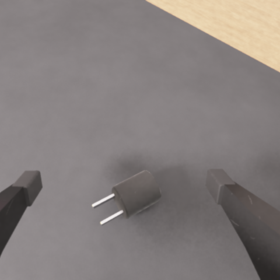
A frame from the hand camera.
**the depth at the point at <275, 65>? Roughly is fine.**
1673 mm.

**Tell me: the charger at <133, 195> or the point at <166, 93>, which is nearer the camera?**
The charger at <133, 195> is in front.

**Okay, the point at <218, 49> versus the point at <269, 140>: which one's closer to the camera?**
That's the point at <269, 140>.

